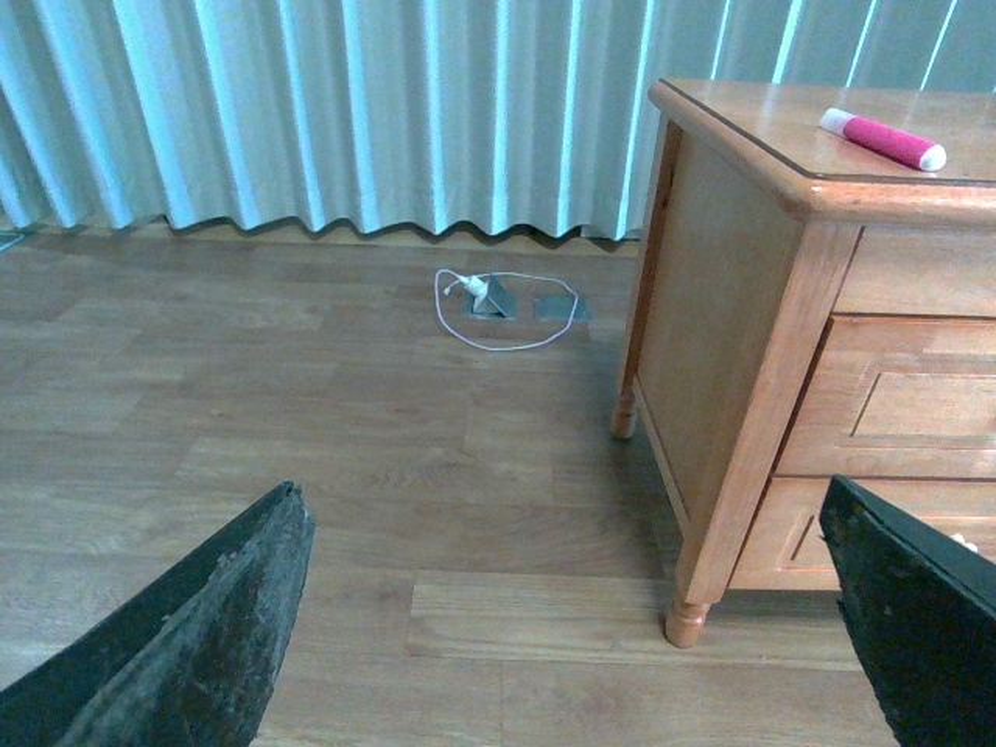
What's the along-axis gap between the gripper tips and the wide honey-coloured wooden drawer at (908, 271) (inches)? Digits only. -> 12.3
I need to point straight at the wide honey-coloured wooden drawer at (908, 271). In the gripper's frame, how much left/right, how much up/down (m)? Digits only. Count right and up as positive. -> (+0.263, -0.074)
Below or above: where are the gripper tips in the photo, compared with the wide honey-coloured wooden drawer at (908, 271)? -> below
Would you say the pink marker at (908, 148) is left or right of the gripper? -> right
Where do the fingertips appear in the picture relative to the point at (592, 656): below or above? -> above
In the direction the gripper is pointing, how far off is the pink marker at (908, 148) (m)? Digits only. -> 0.337
